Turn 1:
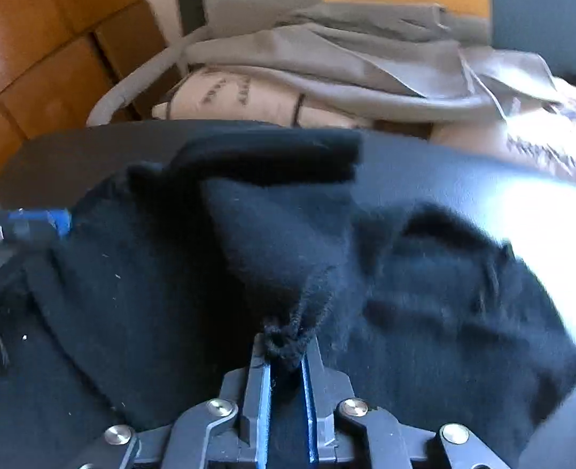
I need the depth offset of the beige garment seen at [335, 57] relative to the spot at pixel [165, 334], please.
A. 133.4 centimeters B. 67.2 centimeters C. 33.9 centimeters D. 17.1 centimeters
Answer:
C.
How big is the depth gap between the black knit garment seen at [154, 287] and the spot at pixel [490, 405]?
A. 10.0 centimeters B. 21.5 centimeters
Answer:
A.
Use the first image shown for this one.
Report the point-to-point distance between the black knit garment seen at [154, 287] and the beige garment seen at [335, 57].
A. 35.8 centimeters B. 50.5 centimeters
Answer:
B.
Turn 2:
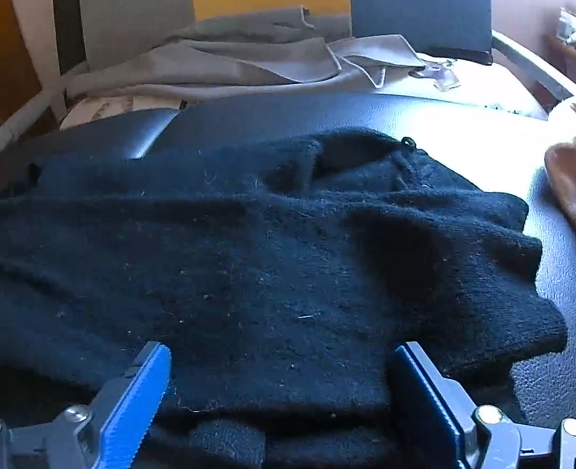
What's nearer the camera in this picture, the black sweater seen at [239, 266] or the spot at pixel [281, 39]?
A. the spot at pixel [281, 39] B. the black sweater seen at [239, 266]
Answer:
B.
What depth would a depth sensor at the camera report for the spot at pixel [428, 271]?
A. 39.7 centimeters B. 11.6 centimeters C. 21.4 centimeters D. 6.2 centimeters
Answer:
B.
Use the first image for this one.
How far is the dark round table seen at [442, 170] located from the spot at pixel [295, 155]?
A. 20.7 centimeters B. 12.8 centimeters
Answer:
B.
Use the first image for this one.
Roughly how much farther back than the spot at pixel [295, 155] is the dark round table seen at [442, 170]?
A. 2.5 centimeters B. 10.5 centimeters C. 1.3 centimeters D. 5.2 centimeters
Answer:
D.
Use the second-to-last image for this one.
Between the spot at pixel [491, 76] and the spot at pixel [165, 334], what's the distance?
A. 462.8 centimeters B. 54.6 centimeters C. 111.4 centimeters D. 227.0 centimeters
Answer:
B.
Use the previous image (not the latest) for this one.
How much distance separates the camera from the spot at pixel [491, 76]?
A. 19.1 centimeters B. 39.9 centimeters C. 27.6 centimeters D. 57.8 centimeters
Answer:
B.
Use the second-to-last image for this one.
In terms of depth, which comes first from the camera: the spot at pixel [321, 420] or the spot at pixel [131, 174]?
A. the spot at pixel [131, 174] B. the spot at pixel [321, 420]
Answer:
B.
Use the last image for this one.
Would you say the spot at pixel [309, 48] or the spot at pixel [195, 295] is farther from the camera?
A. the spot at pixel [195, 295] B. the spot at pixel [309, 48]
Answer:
B.
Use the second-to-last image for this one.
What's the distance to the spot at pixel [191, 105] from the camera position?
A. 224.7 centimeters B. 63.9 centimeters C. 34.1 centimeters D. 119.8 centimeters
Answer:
B.
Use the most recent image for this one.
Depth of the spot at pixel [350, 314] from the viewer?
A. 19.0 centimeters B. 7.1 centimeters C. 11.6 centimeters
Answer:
C.
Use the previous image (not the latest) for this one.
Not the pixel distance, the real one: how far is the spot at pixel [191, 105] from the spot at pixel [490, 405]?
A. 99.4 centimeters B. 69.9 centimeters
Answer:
B.
